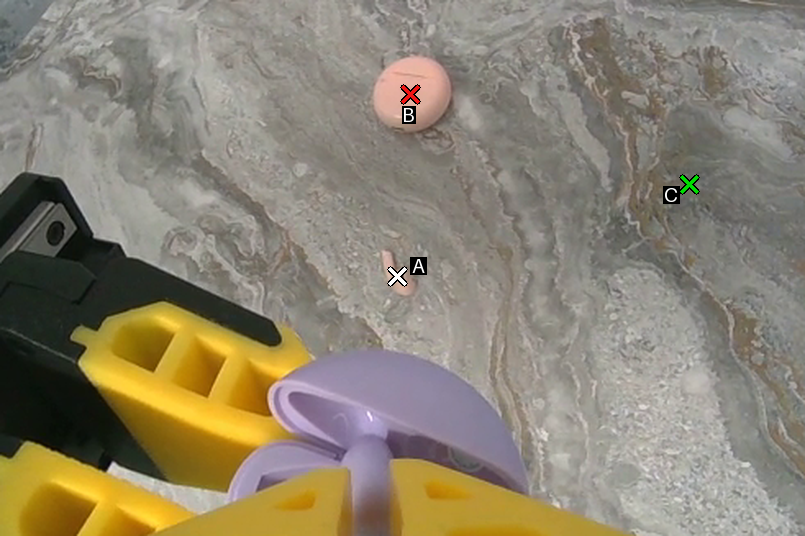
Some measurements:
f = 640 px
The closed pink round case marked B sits 15 inches from the camera.
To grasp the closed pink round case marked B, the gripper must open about 2 inches.
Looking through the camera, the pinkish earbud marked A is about 14 inches away.
